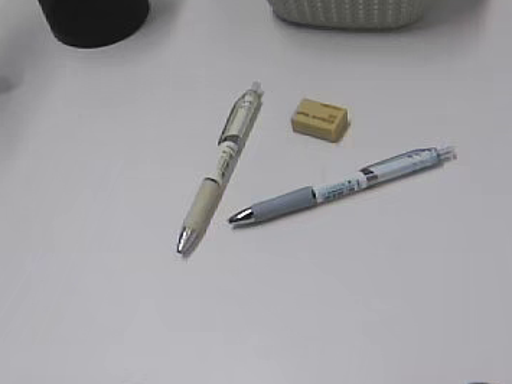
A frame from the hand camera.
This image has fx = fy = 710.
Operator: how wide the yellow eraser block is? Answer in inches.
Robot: ~0.9 inches.
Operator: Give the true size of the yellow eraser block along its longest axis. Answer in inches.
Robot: ~1.4 inches.
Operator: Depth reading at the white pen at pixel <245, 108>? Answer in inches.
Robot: ~18.3 inches.
